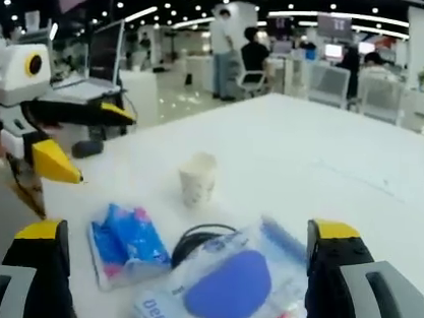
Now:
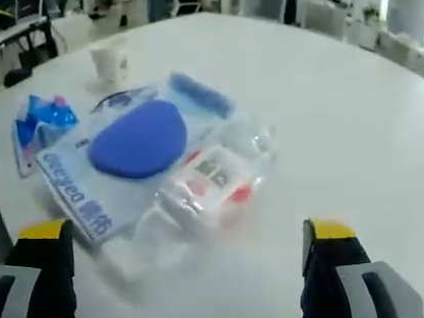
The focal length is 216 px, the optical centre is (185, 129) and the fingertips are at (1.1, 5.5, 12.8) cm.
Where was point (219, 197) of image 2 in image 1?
out of view
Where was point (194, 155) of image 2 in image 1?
out of view
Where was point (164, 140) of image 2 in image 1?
[251, 291]
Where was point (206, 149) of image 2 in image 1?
[288, 308]
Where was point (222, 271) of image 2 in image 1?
out of view
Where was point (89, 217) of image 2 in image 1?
out of view
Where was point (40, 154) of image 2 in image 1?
[139, 301]
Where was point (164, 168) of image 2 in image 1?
[248, 315]
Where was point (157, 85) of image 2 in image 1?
[248, 231]
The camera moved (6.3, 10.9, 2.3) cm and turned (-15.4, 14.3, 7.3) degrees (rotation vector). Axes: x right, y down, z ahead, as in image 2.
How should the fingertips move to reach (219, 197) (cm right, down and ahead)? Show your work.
Same point in image 1: out of view, so can't triangulate
Depth by eye: about 13.6 cm
Right of the camera: about 2.2 cm
Down from the camera: about 4.5 cm
Offset = (right, down, depth) - fingertips = (2.2, 4.5, 13.6) - (1.1, 5.5, 12.8) = (1.1, -1.0, 0.8) cm
Would closing now pinch that exact spot? maybe
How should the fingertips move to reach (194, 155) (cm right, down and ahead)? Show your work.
Same point in image 1: out of view, so can't triangulate
Depth by eye: about 15.9 cm
Right of the camera = (x - centre x) * depth / focal length = (194 - 185) * 15.9 / 216 = 0.7 cm
Down from the camera = (y - centre y) * depth / focal length = (155 - 129) * 15.9 / 216 = 1.9 cm
Offset = (right, down, depth) - fingertips = (0.7, 1.9, 15.9) - (1.1, 5.5, 12.8) = (-0.4, -3.6, 3.1) cm
Would closing now pinch that exact spot? no
